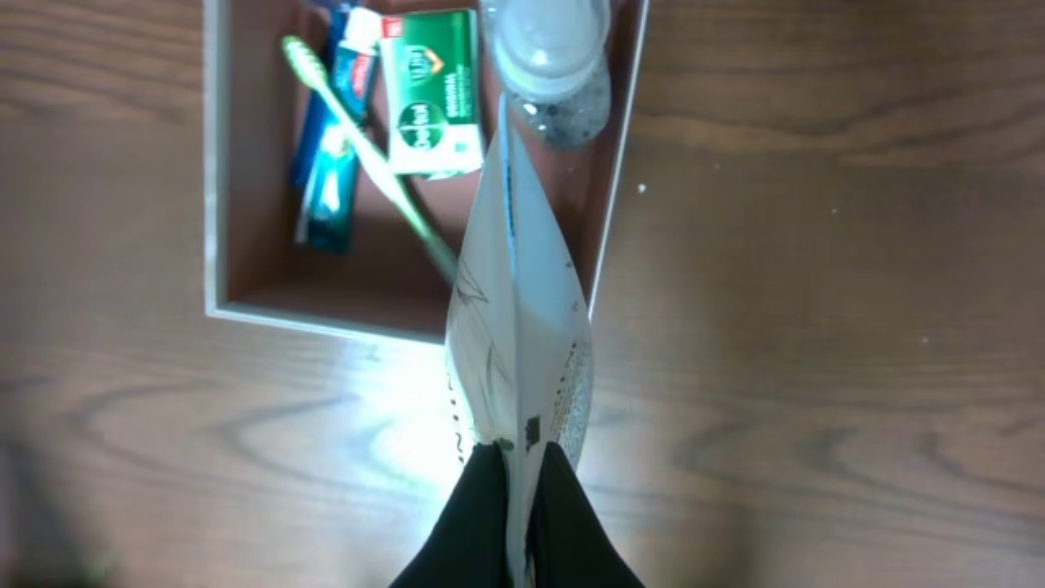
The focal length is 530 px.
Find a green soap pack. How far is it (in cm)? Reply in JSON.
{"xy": [430, 40], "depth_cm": 29.2}
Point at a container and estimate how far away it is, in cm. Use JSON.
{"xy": [371, 293], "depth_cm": 34.6}
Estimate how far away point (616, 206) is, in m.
0.340
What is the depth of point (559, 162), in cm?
33.1
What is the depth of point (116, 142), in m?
0.339
